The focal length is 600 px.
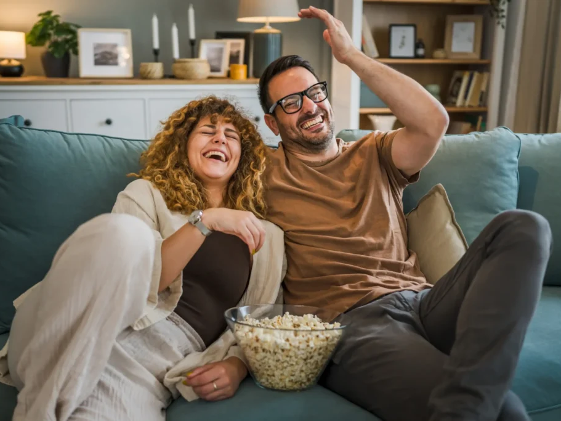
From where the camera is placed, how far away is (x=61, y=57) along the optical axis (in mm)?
3807

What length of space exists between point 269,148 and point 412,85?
48 cm

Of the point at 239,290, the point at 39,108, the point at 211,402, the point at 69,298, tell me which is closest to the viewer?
the point at 69,298

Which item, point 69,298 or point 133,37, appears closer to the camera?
point 69,298

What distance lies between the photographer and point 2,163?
5.20 ft

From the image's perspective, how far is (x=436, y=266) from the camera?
165 centimetres

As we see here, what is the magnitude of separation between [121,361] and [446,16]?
3.78 metres

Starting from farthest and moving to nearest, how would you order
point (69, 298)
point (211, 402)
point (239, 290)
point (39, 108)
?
point (39, 108) > point (239, 290) > point (211, 402) > point (69, 298)

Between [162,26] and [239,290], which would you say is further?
[162,26]

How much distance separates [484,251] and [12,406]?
1.04m

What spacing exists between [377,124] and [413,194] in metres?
2.35

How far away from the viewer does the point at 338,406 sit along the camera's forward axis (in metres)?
1.27

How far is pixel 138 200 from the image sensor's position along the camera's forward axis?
4.80 feet

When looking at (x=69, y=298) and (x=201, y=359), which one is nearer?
(x=69, y=298)

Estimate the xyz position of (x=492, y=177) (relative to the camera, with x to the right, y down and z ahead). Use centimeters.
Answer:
(67, -10, 187)

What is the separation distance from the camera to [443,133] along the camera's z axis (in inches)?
61.6

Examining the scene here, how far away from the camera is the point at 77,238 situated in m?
1.11

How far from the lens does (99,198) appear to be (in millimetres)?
1634

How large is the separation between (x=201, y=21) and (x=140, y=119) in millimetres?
975

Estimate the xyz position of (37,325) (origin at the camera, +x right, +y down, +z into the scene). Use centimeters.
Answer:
(-45, 21, 110)

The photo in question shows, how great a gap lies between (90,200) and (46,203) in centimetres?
11

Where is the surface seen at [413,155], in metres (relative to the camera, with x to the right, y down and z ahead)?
(0.36, -0.15, 1.60)

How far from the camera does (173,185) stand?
1530 millimetres
